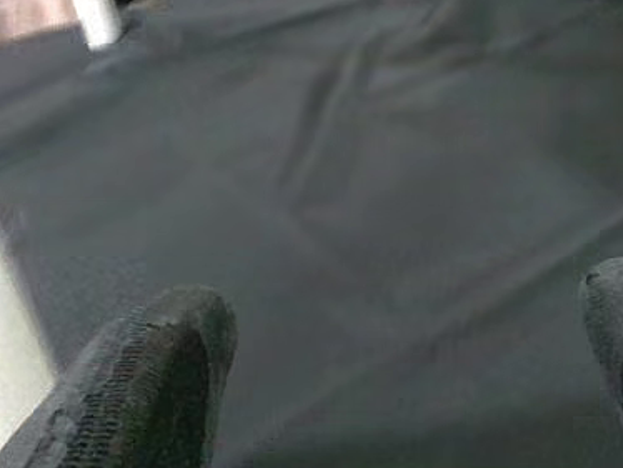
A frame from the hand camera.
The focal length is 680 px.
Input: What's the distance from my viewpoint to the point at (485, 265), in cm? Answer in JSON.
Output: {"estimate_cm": 28.9}
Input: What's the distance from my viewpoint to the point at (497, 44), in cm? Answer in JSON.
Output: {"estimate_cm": 51.5}
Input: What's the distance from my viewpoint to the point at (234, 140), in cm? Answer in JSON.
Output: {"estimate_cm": 42.0}
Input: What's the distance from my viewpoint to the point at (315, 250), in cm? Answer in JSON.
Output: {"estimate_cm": 31.4}
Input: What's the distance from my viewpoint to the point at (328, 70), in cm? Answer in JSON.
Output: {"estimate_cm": 50.2}
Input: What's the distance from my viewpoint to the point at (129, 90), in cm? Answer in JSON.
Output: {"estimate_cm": 50.3}
